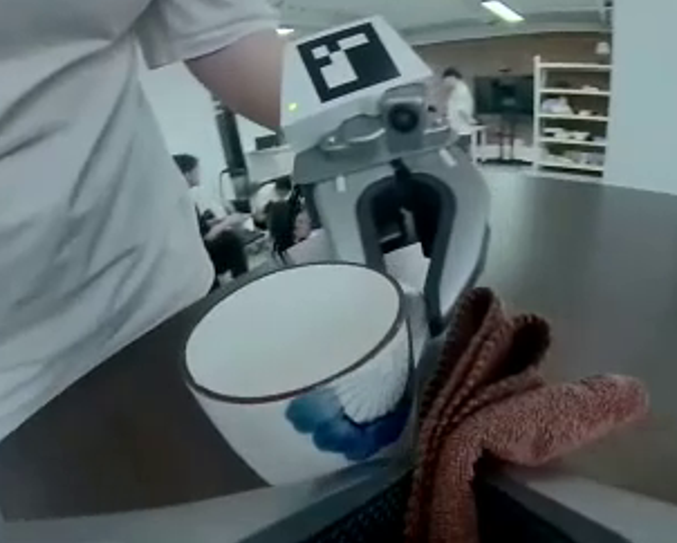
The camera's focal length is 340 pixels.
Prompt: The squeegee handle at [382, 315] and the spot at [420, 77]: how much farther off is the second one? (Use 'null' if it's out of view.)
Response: null

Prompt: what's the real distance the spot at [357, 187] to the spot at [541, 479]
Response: 16.7 centimetres

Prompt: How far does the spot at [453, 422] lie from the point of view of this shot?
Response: 9.0 centimetres

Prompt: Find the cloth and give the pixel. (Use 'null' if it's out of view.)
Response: [478, 407]

